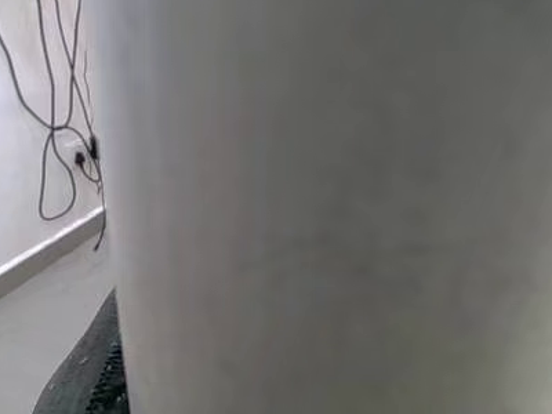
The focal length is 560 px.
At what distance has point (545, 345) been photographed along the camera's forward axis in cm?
5.5

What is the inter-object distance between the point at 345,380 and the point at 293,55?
29 mm

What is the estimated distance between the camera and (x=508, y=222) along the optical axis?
4.8cm

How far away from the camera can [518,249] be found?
4.9 centimetres

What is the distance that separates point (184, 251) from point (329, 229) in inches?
0.53

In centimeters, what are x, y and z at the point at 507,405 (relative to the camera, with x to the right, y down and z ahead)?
(2.3, 2.0, 5.8)

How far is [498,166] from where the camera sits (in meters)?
0.04

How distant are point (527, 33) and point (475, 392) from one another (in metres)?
0.03

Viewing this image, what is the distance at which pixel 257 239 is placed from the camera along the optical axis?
4.7 cm

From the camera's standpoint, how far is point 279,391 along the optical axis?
0.176ft

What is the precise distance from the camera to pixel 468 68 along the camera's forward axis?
0.139 feet

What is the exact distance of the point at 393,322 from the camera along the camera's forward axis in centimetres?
4.9

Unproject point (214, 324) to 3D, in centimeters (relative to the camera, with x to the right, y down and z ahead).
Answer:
(-0.6, 1.1, 5.2)

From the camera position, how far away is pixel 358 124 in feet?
0.14

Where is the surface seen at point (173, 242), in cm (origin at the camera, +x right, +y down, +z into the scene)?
(-1.0, 0.3, 5.0)

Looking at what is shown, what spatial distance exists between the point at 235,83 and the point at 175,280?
0.02 metres
